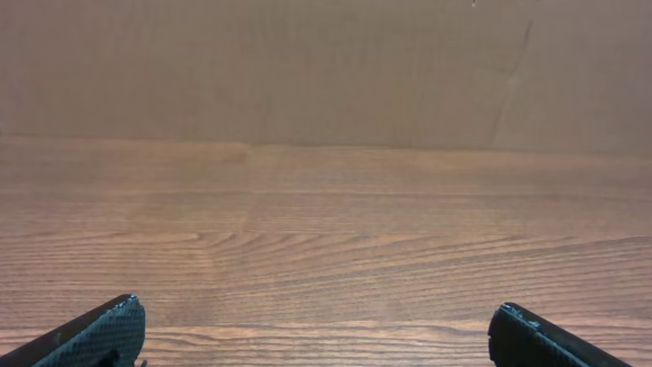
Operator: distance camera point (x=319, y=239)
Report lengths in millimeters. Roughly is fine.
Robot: approximately 399 mm
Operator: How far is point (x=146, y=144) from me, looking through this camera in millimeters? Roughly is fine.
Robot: approximately 576 mm
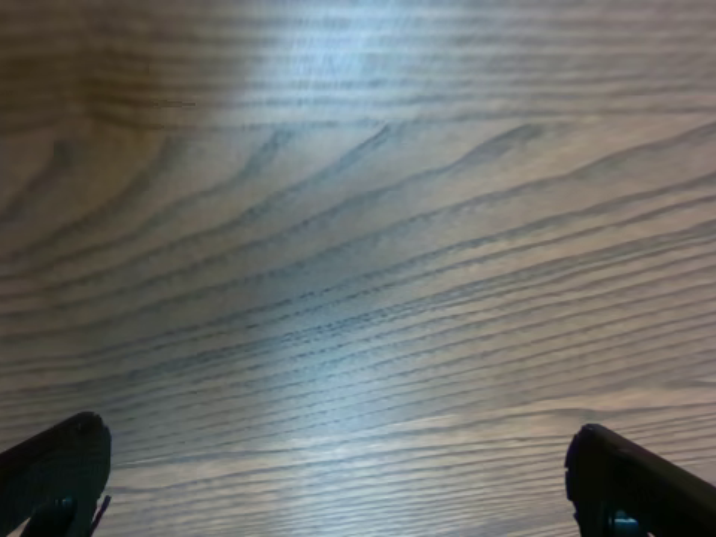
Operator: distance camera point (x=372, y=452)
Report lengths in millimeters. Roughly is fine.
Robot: approximately 204 mm
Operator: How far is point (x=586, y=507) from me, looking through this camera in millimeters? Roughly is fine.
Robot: approximately 90 mm
